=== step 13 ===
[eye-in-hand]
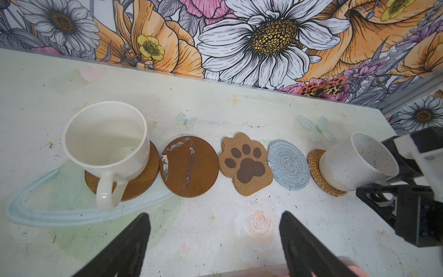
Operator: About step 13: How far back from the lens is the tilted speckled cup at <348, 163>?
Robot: 29.0 centimeters
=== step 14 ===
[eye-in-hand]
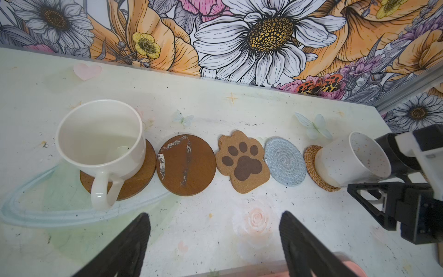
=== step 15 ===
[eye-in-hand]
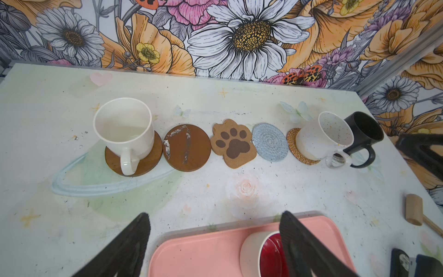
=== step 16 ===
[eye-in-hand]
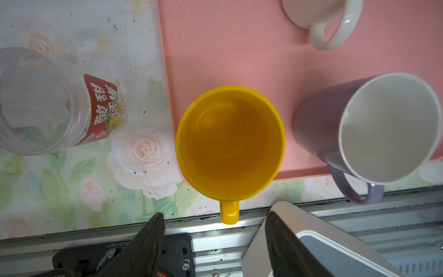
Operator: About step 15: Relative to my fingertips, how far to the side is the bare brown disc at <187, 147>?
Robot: 6.2 centimeters to the left
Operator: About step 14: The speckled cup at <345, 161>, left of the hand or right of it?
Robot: Right
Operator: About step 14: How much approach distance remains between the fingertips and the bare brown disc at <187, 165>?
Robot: 17.0 centimeters
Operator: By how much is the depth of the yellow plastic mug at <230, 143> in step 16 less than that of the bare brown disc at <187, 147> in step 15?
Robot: 14.3 centimeters
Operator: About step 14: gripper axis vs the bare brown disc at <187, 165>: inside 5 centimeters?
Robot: Nope
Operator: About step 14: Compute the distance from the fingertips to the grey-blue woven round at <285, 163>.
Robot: 30.1 centimeters
